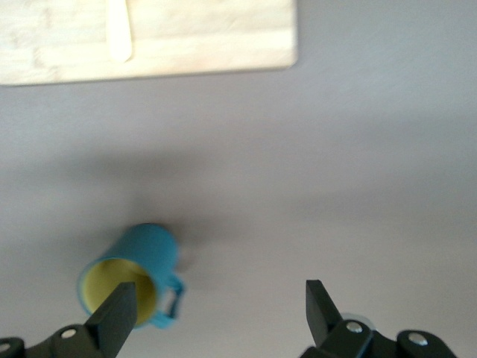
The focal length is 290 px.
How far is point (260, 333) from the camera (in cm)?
39.7
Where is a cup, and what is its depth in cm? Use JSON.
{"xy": [143, 256], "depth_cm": 28.9}
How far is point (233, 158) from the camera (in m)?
0.35
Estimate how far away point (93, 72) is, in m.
0.32
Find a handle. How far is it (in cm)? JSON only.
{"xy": [118, 31], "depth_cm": 30.2}
